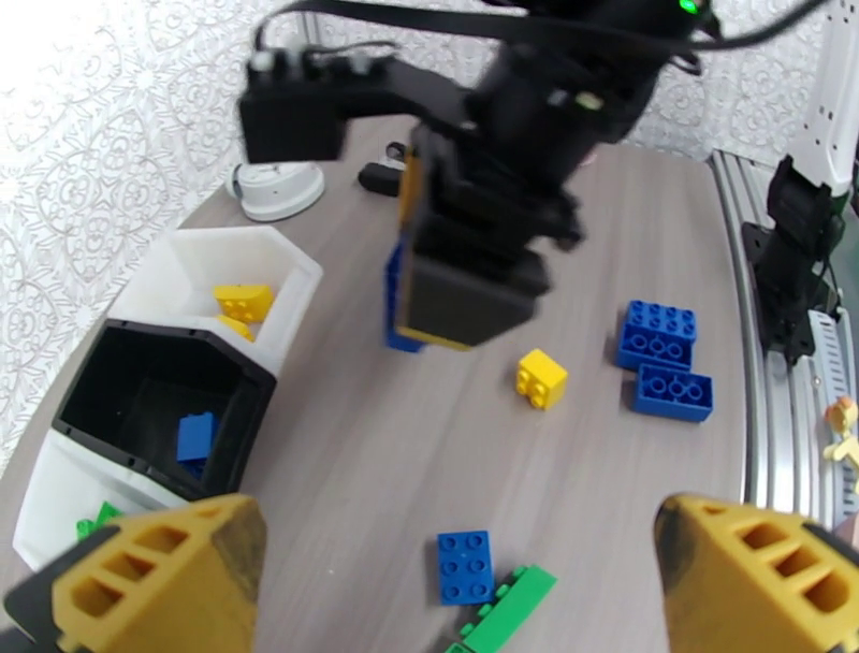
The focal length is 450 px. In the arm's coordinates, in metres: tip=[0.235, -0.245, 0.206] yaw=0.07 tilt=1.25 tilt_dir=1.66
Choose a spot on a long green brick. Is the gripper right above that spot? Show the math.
Long green brick: at (520, 597)
Spot straight below the gripper: (476, 607)
Offset right in the picture ≈ 0.025 m
Offset up in the picture ≈ 0.003 m
Picture right, in the arm's axes = (cos(yaw), sin(yaw)) = (cos(0.07), sin(0.07)) = (0.998, 0.070)
Picture up, in the arm's axes = (-sin(yaw), cos(yaw)) = (-0.070, 0.998)
Move = offset right × picture right + offset up × picture up = 0.025 × (0.998, 0.070) + 0.003 × (-0.070, 0.998) = (0.025, 0.005) m
Target = tip + move = (0.235, -0.245) + (0.025, 0.005) = (0.260, -0.240) m
Distance to move = √(0.025² + 0.005²) = 0.025 m
Lined up (within 0.02 m)? 0.025 ≥ 0.02, so no
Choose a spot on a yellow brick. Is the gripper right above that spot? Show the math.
Yellow brick: at (541, 379)
Spot straight below the gripper: (476, 607)
Offset right in the picture ≈ 0.051 m
Offset up in the picture ≈ 0.154 m
Picture right, in the arm's axes = (cos(yaw), sin(yaw)) = (cos(0.07), sin(0.07)) = (0.998, 0.070)
Picture up, in the arm's axes = (-sin(yaw), cos(yaw)) = (-0.070, 0.998)
Move = offset right × picture right + offset up × picture up = 0.051 × (0.998, 0.070) + 0.154 × (-0.070, 0.998) = (0.040, 0.157) m
Target = tip + move = (0.235, -0.245) + (0.040, 0.157) = (0.275, -0.088) m
Distance to move = √(0.040² + 0.157²) = 0.162 m
Lined up (within 0.02 m)? 0.162 ≥ 0.02, so no
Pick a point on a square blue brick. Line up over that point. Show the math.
Square blue brick: at (198, 430)
Spot straight below the gripper: (476, 607)
Offset right in the picture ≈ -0.205 m
Offset up in the picture ≈ 0.110 m
Picture right, in the arm's axes = (cos(yaw), sin(yaw)) = (cos(0.07), sin(0.07)) = (0.998, 0.070)
Picture up, in the arm's axes = (-sin(yaw), cos(yaw)) = (-0.070, 0.998)
Move = offset right × picture right + offset up × picture up = -0.205 × (0.998, 0.070) + 0.110 × (-0.070, 0.998) = (-0.212, 0.095) m
Target = tip + move = (0.235, -0.245) + (-0.212, 0.095) = (0.023, -0.150) m
Distance to move = √((-0.212)² + 0.095²) = 0.232 m
Lined up already (within 0.02 m)? 0.232 ≥ 0.02, so no
